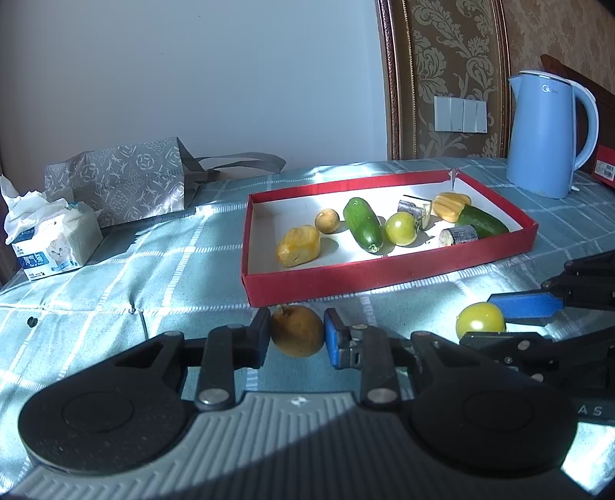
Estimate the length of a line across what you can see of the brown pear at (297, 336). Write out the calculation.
Actual size ≈ 2.6 cm
Edges: (297, 305), (297, 357)
Size in pixels = 357 - 305 = 52 px
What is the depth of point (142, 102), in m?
0.60
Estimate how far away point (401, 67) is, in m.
0.53
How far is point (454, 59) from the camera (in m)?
0.52
